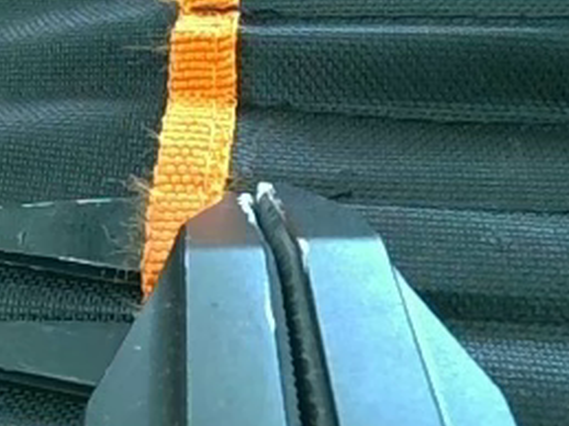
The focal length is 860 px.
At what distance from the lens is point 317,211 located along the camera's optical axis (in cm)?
8.8

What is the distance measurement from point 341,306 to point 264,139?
0.161ft

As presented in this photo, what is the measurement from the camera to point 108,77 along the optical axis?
12.5 cm

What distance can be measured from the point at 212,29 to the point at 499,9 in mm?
39

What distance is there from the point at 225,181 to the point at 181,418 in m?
0.054

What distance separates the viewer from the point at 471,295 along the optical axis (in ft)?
0.331

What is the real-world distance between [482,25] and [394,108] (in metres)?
0.016

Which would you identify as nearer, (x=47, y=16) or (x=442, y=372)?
(x=442, y=372)

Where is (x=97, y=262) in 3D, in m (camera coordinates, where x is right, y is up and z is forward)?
(-0.023, -0.006, 0.107)

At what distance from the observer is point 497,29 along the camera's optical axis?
119 mm

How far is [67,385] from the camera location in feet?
0.320

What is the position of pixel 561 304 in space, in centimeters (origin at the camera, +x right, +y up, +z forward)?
(3.1, -1.0, 10.2)

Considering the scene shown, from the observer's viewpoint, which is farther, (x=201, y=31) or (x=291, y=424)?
(x=201, y=31)

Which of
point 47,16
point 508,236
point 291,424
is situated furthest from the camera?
point 47,16

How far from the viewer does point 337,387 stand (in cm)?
6.5

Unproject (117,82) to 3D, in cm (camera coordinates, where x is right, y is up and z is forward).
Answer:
(-2.4, 1.9, 12.4)

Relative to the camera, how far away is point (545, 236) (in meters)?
0.106

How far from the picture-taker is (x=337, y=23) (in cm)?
12.4

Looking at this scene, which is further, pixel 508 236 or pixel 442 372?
pixel 508 236

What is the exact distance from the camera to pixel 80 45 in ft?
0.423

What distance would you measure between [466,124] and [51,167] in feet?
0.189

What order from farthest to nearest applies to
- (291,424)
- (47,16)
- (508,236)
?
(47,16) > (508,236) > (291,424)
